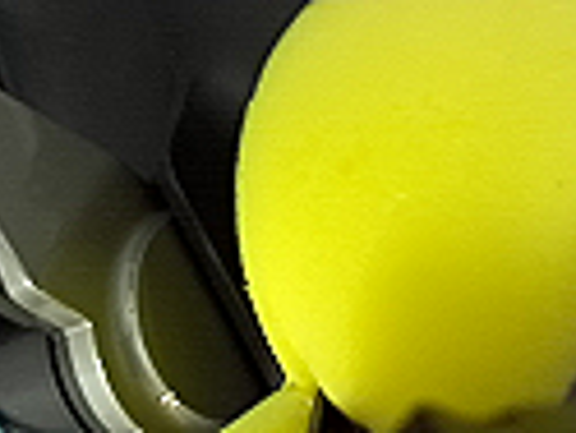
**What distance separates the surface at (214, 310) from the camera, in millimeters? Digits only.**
189

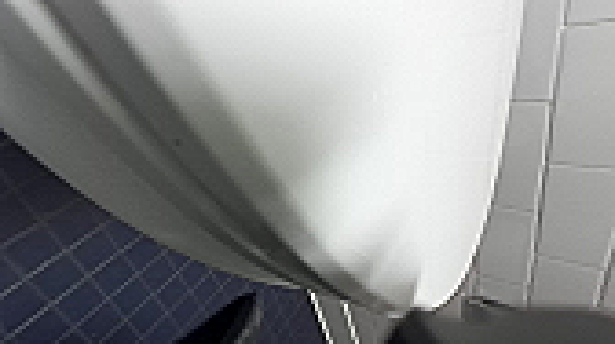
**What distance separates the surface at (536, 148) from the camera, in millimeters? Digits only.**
398

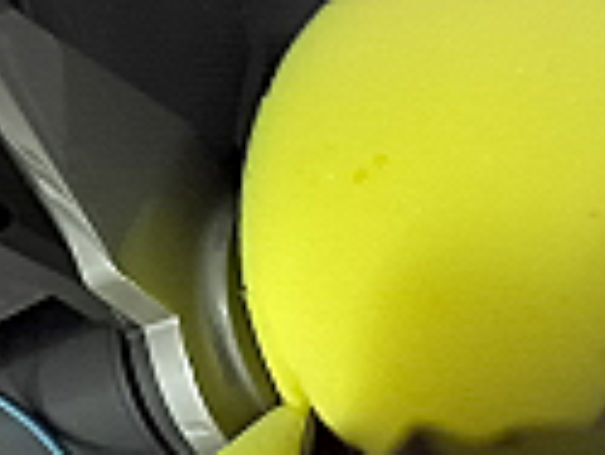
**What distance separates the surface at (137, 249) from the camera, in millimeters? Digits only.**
125

